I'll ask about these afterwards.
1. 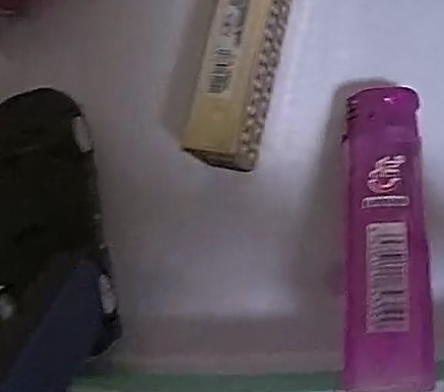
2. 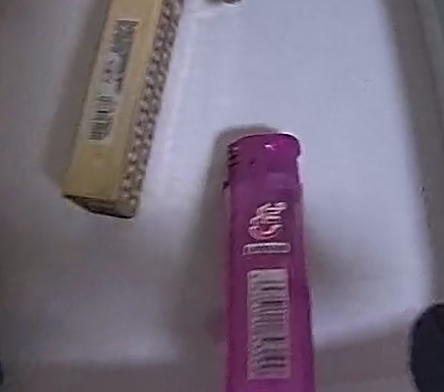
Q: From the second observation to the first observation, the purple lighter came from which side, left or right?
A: left
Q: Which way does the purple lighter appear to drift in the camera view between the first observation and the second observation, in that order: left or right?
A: left
